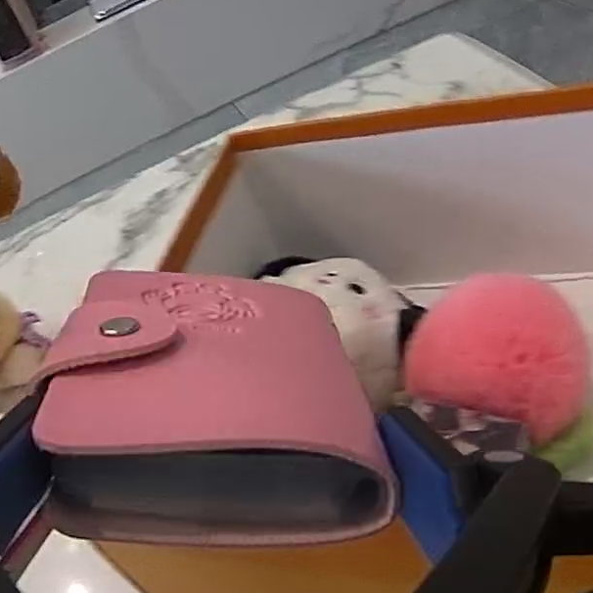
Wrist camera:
<question>How wide should I open the fingers to get around the pink wallet at pixel [203, 411]?</question>
<answer>Close to 59mm.</answer>
<question>What's the length of the vector from the fluffy pink pom-pom at pixel [502, 349] to the pink wallet at pixel [203, 411]?</question>
<answer>Close to 189mm.</answer>
<question>Give me the depth of the pink wallet at pixel [203, 411].</question>
<answer>It's 122mm away.</answer>
<question>Estimate how far from the lens the fluffy pink pom-pom at pixel [502, 349] is.</question>
<answer>That's 272mm.</answer>
<question>In this picture, how far from the camera is the black-and-white plush at pixel [371, 314]?</question>
<answer>It's roughly 332mm from the lens.</answer>
